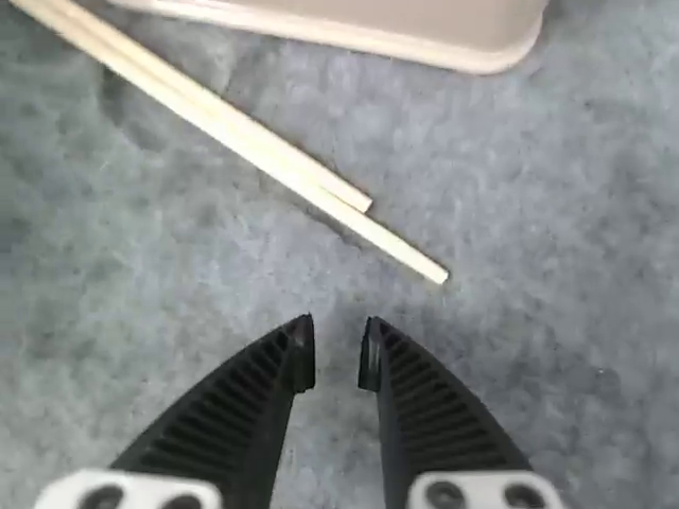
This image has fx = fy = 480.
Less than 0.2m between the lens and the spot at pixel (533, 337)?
yes
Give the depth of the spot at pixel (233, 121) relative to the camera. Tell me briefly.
That's 0.146m.
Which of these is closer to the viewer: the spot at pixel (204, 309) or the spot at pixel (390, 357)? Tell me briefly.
It's the spot at pixel (390, 357).
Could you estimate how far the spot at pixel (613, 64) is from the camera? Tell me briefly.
Somewhere near 0.149m.
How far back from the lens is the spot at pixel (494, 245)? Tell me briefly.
Looks like 0.142m.
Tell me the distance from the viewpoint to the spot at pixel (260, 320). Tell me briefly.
I'd say 0.140m.
